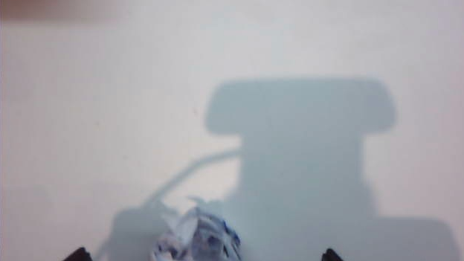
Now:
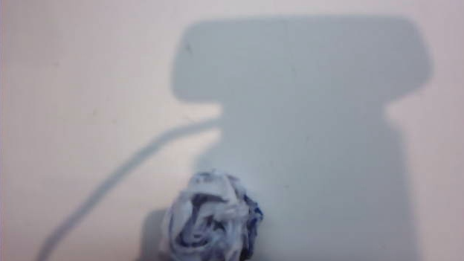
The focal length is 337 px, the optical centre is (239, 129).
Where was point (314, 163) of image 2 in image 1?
[286, 192]
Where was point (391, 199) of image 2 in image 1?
[344, 219]
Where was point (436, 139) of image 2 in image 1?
[373, 174]
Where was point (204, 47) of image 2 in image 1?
[206, 109]
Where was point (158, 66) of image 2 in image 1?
[171, 123]
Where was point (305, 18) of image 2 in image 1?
[277, 88]
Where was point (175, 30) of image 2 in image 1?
[184, 97]
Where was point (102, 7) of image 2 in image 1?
[132, 81]
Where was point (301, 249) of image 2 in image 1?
[279, 259]
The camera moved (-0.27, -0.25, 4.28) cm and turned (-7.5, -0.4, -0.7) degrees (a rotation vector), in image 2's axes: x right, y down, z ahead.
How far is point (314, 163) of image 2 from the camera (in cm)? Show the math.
Match in image 1: (286, 192)
Lens distortion: small
With the camera's turn undone = (286, 192) rotated by (7.5, 0.4, 0.7) degrees = (287, 148)
Shift in x = 287 − 314 = -27 px
Pixels from centre = 287 − 239 = 48 px
Depth = (focal length × move right − pixels from centre × move ahead) / shift = (337 × (-0.27) − 48 × 4.28) / (-27) = (-90.99 − 205.44) / (-27) = -296.43 / (-27) = 11.0 cm
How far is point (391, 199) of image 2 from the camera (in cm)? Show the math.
Match in image 1: (344, 219)
Lens distortion: small
With the camera's turn undone = (344, 219) rotated by (7.5, 0.4, 0.7) degrees = (343, 174)
Shift in x = 343 − 391 = -48 px
Pixels from centre = 343 − 239 = 104 px
Depth = (focal length × move right − pixels from centre × move ahead) / shift = (337 × (-0.27) − 104 × 4.28) / (-48) = (-90.99 − 445.12) / (-48) = -536.11 / (-48) = 11.2 cm
